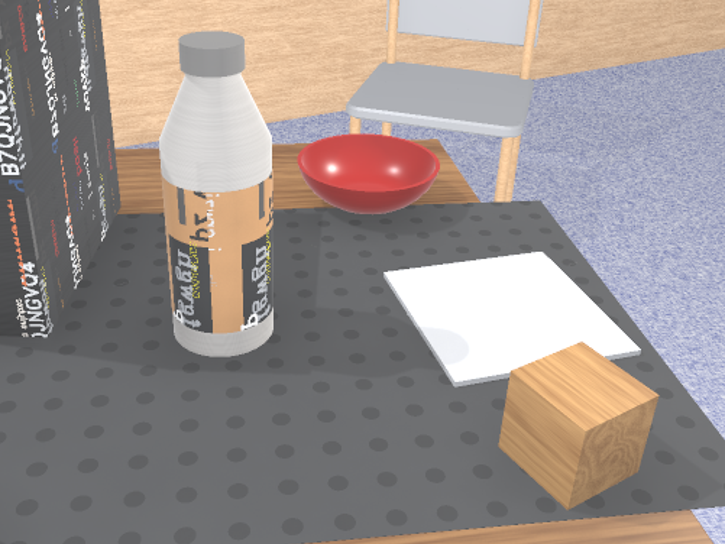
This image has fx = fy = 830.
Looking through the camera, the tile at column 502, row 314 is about 47 cm away.
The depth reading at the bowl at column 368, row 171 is 62 cm.
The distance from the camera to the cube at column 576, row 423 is 34 cm.
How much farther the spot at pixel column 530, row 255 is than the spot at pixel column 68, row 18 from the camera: 9 cm.
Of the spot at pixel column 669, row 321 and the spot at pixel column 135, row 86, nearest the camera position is the spot at pixel column 669, row 321.
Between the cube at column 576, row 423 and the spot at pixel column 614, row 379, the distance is 4 cm.
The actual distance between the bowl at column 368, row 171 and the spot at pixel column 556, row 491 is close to 32 cm.
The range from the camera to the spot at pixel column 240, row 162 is 38 cm.
